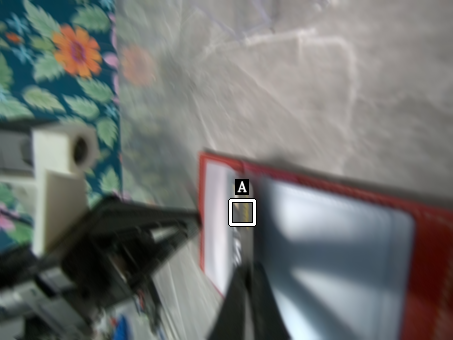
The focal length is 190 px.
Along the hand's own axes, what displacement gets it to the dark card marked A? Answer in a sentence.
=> Your fingertips get to the dark card marked A if you move the hand 0.0 inches left, 0.6 inches up and 1.0 inches forward.
